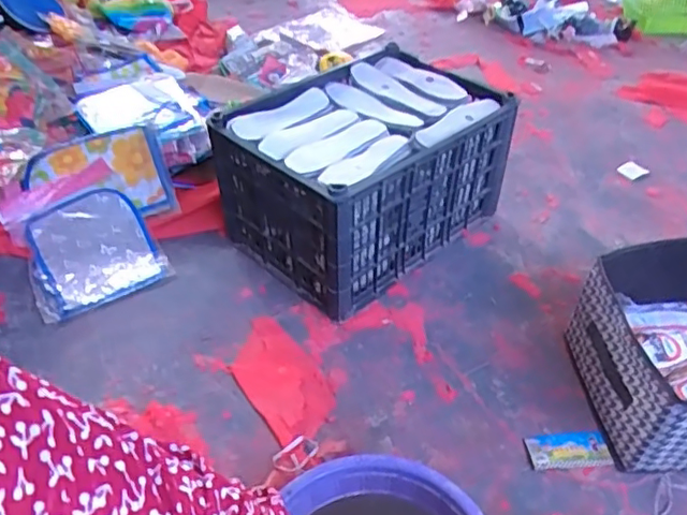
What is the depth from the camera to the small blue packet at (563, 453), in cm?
93.4
